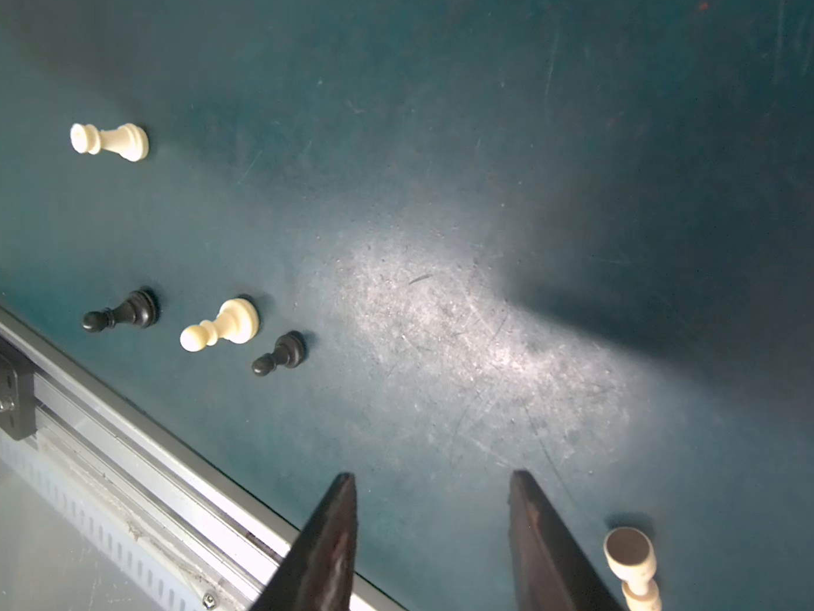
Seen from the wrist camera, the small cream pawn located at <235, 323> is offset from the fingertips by 0.09 meters to the left.
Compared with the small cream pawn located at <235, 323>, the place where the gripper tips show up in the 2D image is lower.
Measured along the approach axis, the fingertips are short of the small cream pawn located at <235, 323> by 0.10 meters.
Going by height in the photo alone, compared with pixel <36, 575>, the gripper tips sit higher.
